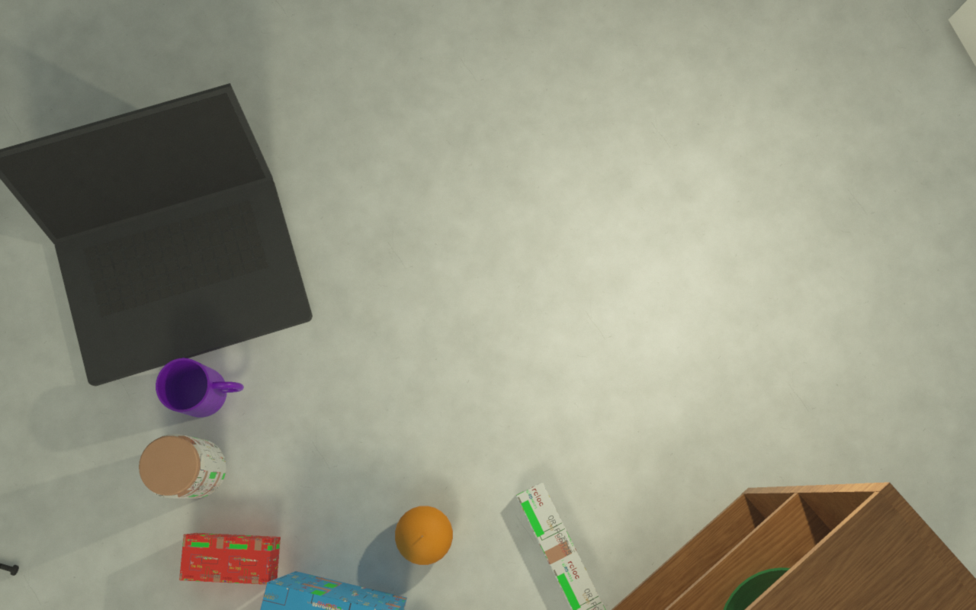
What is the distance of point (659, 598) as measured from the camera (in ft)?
5.073

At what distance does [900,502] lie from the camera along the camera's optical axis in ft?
3.397

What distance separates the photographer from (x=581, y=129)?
1.688m

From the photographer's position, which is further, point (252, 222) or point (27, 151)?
point (252, 222)

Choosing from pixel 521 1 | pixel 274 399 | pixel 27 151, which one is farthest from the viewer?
pixel 521 1

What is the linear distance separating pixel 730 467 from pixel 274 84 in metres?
0.932

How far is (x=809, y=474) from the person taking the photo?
159.3 cm

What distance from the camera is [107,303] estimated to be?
1620mm

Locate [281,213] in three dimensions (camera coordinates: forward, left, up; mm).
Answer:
(1648, 321, 143)

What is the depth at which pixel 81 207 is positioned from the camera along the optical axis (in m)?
1.586

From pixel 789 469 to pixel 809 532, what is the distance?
0.999 feet

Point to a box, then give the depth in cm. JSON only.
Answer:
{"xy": [229, 558], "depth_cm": 149.6}

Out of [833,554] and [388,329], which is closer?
[833,554]

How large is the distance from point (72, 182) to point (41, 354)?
0.910 feet

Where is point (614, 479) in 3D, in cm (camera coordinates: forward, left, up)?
(159.0, -18.9, -26.3)

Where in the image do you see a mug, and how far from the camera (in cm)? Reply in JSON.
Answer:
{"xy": [191, 386], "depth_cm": 160.6}

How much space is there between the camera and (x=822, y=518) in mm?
1294

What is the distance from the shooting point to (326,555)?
1.567m

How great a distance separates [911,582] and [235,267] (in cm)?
105.5
